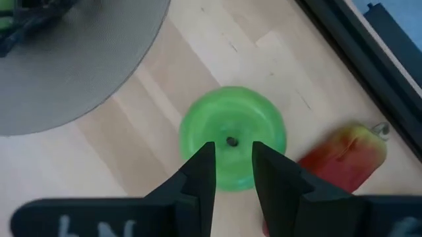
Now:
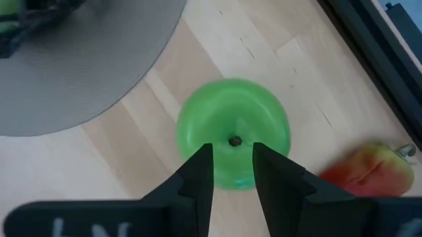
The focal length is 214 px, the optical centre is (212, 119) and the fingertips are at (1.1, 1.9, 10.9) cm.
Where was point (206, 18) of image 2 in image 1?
[190, 17]
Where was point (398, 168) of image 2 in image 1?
[372, 144]
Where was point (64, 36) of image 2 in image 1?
[57, 37]
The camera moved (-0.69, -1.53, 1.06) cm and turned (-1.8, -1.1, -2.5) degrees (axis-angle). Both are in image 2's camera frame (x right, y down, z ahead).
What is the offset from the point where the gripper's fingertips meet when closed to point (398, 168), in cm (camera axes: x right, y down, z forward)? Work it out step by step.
Same point in image 1: (372, 144)
Lens distortion: small
With the camera's turn undone = (372, 144) rotated by (1.8, 1.1, 2.5) degrees = (377, 145)
Shift in y = 145 - 168 = -23 px
Pixels from centre = 145 - 119 = 26 px
Depth = (focal length · move down - pixels from centre · move ahead) / shift = (214 · (-1.53) - 26 · 1.06) / (-23) = (-327.42 - 27.56) / (-23) = -354.98 / (-23) = 15.4 cm
Right of the camera ≈ 13.6 cm
Down from the camera ≈ 3.6 cm
From the fingertips = (right, down, depth) - fingertips = (13.6, 3.6, 15.4) - (1.1, 1.9, 10.9) = (12.5, 1.7, 4.5) cm
Between the fingers? no
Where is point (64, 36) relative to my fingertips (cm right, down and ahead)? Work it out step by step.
Same point in image 1: (57, 37)
Lens distortion: small
With the camera's turn undone = (57, 37) rotated by (1.8, 1.1, 2.5) degrees = (65, 24)
Shift in y = 24 - 36 = -12 px
Pixels from centre = 24 - 119 = -95 px
Depth = (focal length · move down - pixels from centre · move ahead) / shift = (214 · (-1.53) - (-95) · 1.06) / (-12) = (-327.42 - (-100.7)) / (-12) = -226.72 / (-12) = 18.9 cm
Right of the camera = (x - centre x) · depth / focal length = (64 - 212) · 18.9 / 214 = -13.1 cm
Down from the camera = (y - centre y) · depth / focal length = (36 - 119) · 18.9 / 214 = -7.3 cm
From the fingertips = (right, down, depth) - fingertips = (-13.1, -7.3, 18.9) - (1.1, 1.9, 10.9) = (-14.2, -9.2, 8.0) cm
Between the fingers? no
